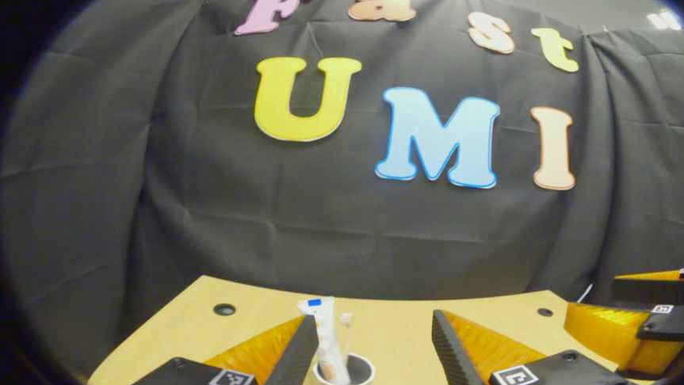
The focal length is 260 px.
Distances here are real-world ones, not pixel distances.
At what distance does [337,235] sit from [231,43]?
100.1 centimetres

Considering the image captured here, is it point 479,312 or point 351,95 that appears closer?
point 479,312

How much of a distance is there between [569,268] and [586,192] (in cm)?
41.2

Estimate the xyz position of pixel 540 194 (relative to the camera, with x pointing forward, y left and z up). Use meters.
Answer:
(0.760, -0.759, -0.001)

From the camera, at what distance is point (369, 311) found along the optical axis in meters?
0.638

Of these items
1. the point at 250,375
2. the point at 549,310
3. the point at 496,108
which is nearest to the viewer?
the point at 250,375

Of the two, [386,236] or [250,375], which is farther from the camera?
[386,236]

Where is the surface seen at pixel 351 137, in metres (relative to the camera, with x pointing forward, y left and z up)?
(0.820, -0.028, 0.206)

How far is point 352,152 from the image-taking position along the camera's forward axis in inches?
32.33

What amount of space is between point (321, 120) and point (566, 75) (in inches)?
46.52

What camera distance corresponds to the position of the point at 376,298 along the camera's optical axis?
832mm

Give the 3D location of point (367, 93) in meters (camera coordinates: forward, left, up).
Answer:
(0.813, -0.078, 0.386)

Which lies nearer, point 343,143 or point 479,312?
point 479,312

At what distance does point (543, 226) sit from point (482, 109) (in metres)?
0.580

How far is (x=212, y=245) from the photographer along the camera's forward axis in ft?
2.782

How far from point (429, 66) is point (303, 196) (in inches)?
27.47

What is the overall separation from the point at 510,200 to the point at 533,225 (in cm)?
17.3

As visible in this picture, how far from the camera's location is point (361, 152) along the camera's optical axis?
0.820m

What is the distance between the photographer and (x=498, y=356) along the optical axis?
2.94 inches

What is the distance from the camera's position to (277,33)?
82.6 cm

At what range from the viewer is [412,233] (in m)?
0.817

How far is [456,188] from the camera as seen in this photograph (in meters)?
0.803

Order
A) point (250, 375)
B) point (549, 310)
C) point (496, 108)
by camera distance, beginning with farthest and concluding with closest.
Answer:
point (496, 108), point (549, 310), point (250, 375)
